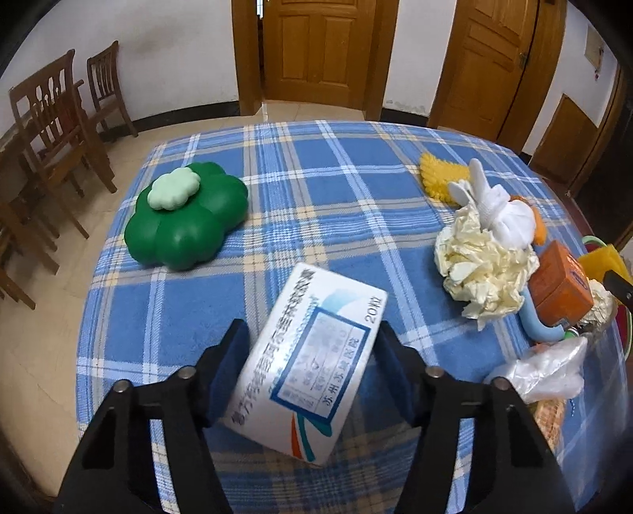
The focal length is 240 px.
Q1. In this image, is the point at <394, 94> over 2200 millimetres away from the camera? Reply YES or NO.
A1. NO

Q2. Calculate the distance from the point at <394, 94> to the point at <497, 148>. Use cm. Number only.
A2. 137.0

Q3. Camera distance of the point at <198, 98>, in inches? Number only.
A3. 52.1

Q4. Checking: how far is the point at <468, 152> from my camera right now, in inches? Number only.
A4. 9.9

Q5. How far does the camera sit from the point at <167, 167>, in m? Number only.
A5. 0.207

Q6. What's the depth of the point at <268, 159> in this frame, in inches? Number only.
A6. 8.2

